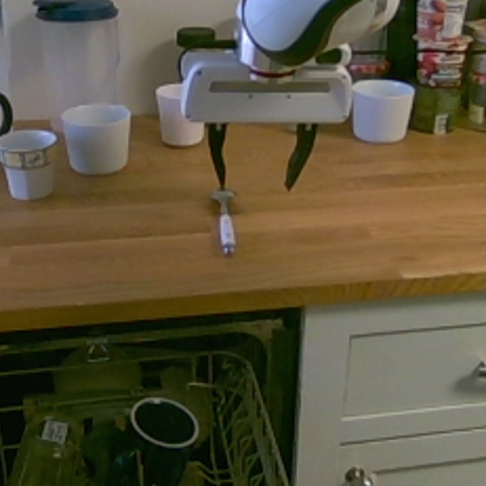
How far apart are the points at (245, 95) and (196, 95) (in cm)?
5.6
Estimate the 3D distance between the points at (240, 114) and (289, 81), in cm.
6.8
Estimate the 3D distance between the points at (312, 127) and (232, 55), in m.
0.135
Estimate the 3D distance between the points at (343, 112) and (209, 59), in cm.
17.2
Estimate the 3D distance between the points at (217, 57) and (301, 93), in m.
0.107
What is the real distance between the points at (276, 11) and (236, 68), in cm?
18.5
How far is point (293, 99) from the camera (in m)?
0.979
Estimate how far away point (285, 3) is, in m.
0.764
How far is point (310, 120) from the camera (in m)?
0.997
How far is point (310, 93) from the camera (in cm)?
97.7
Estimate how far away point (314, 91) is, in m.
0.978
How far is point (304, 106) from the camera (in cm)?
98.5
